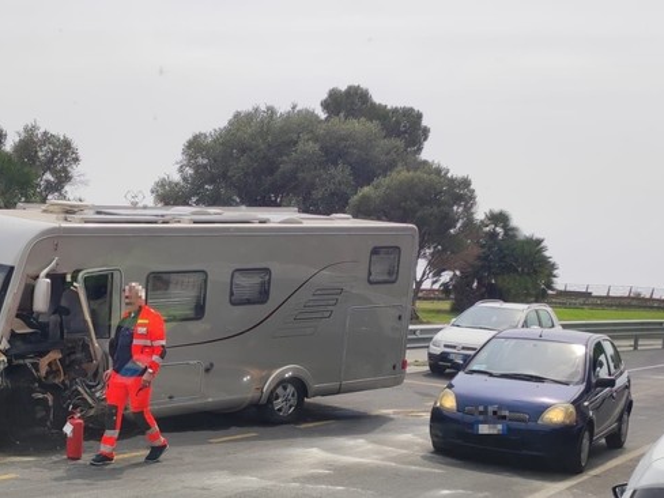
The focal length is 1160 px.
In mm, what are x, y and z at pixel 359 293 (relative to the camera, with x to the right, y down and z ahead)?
(383, 608, 15972)

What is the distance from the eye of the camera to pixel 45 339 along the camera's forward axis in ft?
41.5

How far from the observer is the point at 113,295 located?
43.1 feet

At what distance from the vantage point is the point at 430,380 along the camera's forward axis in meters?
22.1

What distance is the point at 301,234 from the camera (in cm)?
1512

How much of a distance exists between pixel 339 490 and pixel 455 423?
90.0 inches

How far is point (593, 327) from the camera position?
33.2 meters

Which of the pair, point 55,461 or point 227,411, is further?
point 227,411

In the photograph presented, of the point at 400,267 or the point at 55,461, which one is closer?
the point at 55,461

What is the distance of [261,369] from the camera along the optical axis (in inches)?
580

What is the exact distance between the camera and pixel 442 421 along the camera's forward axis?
42.4ft

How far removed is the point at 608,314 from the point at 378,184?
11.8 m

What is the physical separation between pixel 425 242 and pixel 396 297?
94.5ft

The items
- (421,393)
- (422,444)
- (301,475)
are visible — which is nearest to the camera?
(301,475)

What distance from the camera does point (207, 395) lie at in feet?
45.9

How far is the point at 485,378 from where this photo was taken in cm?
1344

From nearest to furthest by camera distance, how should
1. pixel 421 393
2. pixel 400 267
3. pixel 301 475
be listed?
pixel 301 475, pixel 400 267, pixel 421 393

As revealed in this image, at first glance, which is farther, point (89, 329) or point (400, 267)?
point (400, 267)

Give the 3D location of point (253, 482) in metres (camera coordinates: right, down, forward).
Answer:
(-0.74, 2.21, 10.99)

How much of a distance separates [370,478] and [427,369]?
12578 millimetres

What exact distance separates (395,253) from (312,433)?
3.23 meters

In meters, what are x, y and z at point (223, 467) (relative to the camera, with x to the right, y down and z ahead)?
(-1.09, 2.21, 11.73)

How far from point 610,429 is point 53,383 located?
6.67 metres
